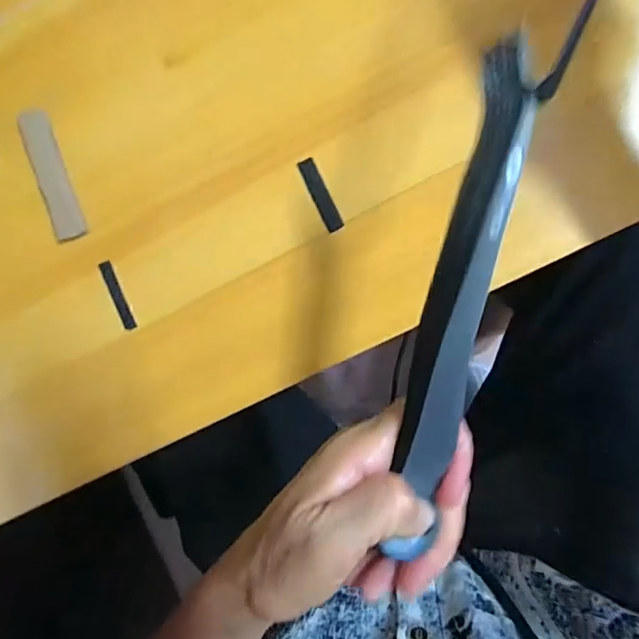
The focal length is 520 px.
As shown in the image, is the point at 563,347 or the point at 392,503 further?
the point at 563,347

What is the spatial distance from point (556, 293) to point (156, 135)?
32.6 cm

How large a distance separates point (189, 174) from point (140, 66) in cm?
7.4

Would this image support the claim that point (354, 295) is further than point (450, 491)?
Yes

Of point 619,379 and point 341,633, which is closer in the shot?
point 341,633

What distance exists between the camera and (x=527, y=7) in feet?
0.937

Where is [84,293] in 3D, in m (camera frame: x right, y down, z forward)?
(-0.155, -0.017, 0.339)

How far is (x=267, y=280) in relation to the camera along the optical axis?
323 millimetres

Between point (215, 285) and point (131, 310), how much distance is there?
5.9cm

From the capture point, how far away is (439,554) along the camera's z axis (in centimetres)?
21.3

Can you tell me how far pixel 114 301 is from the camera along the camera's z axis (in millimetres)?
335

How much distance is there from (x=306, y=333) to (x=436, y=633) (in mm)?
179

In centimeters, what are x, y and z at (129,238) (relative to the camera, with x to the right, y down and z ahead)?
(-12.4, -5.3, 33.5)

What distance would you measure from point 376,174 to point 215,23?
13.8 cm

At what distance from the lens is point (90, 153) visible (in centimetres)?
33.7

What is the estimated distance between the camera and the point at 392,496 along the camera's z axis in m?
0.190

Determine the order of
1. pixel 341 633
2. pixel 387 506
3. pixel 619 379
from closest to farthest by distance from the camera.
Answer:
pixel 387 506 → pixel 341 633 → pixel 619 379

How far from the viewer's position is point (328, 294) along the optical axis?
1.046 feet

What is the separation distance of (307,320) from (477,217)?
6.30 inches

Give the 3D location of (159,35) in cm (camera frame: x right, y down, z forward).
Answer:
(-10.0, -17.8, 32.4)

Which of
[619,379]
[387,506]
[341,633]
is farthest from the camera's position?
[619,379]

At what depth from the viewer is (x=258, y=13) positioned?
0.314 metres

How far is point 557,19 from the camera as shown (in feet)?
0.923
